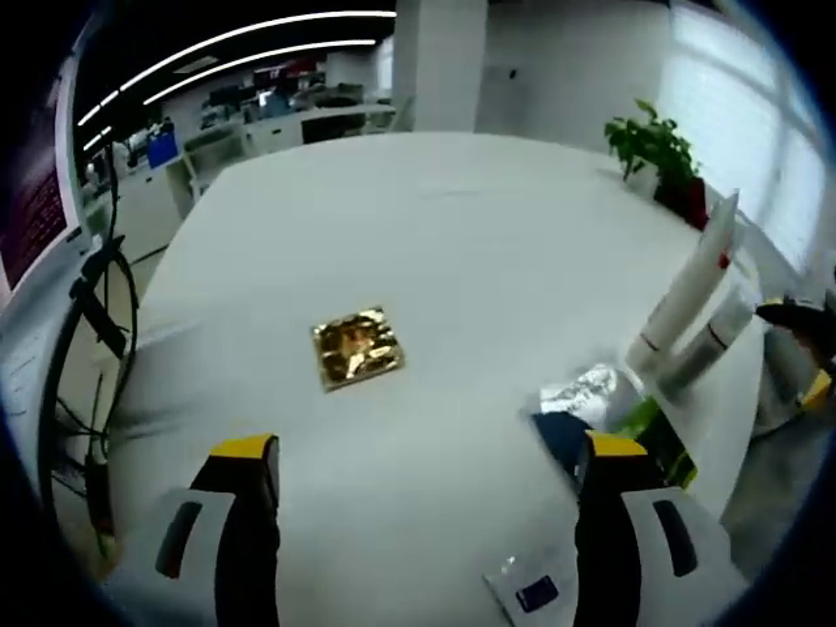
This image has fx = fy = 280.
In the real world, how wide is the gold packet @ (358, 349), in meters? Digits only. 0.065
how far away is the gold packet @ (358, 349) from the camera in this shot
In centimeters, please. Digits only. 21.0
